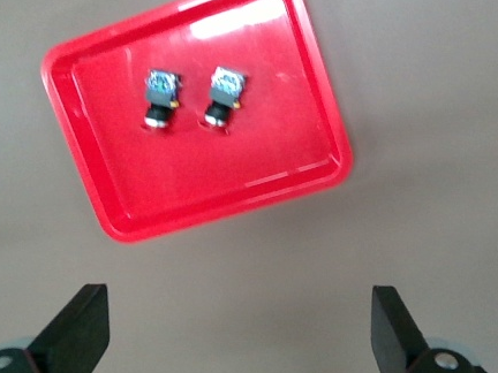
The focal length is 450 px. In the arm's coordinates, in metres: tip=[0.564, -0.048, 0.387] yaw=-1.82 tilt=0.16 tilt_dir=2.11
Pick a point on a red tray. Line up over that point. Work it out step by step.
Red tray: at (155, 182)
Spot straight below the gripper: (298, 112)
Offset right in the picture ≈ -0.188 m
Offset up in the picture ≈ -0.092 m
Picture right, in the arm's axes = (cos(yaw), sin(yaw)) = (cos(-1.82), sin(-1.82)) = (-0.247, -0.969)
Picture up, in the arm's axes = (-sin(yaw), cos(yaw)) = (0.969, -0.247)
Move = offset right × picture right + offset up × picture up = -0.188 × (-0.247, -0.969) + (-0.092) × (0.969, -0.247) = (-0.043, 0.205) m
New position = tip + move = (0.564, -0.048) + (-0.043, 0.205) = (0.521, 0.157) m
Length of the move = √((-0.043)² + 0.205²) = 0.209 m
Lined up already (within 0.02 m)? 0.209 ≥ 0.02, so no
